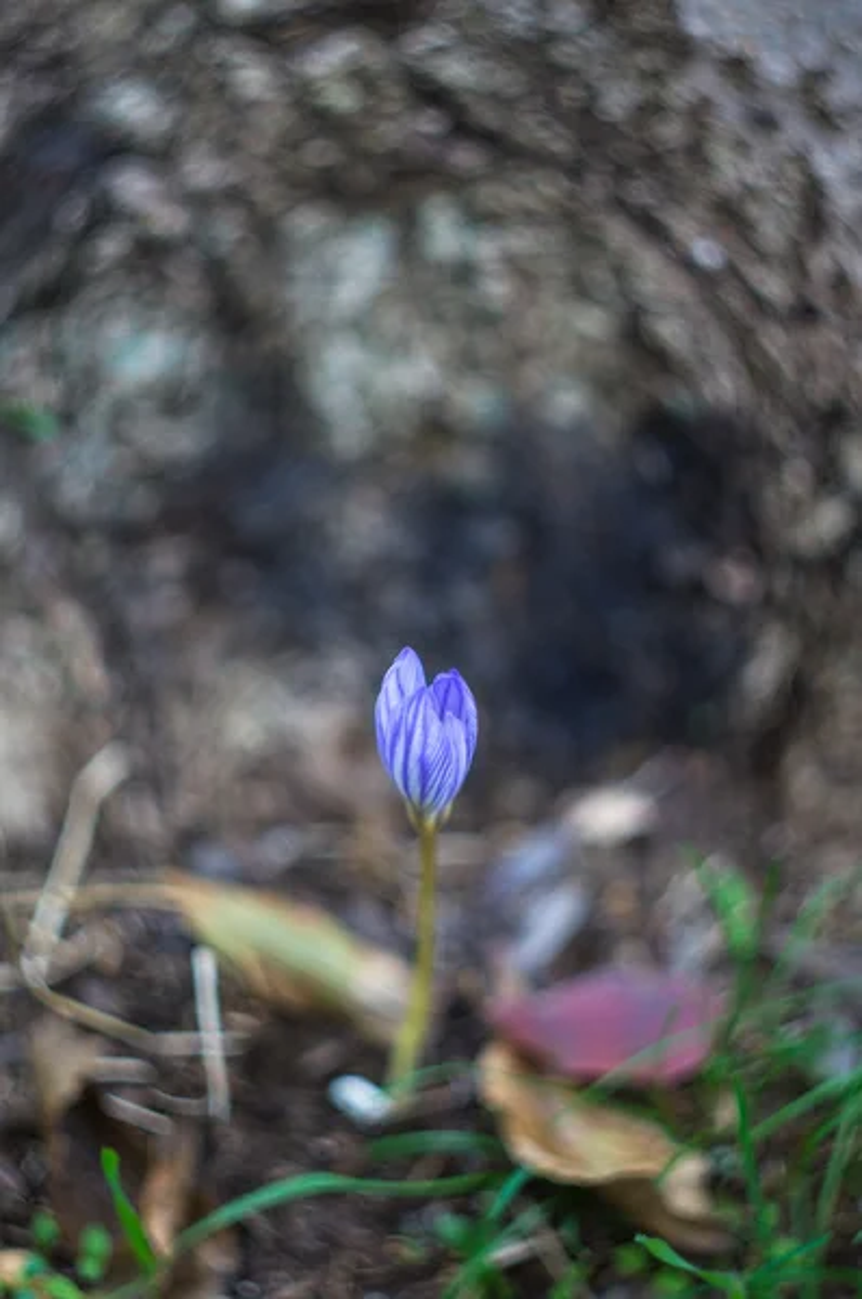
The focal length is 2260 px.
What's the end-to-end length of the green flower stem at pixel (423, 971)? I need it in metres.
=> 0.059 m
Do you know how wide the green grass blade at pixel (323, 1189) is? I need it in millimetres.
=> 4 mm
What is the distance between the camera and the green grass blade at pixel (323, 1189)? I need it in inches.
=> 18.3 in
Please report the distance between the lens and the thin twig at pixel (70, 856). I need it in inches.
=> 21.0 in
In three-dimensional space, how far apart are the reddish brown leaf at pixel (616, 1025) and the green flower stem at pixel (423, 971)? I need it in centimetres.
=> 4.4 cm
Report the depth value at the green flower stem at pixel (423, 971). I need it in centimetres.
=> 47.8 cm
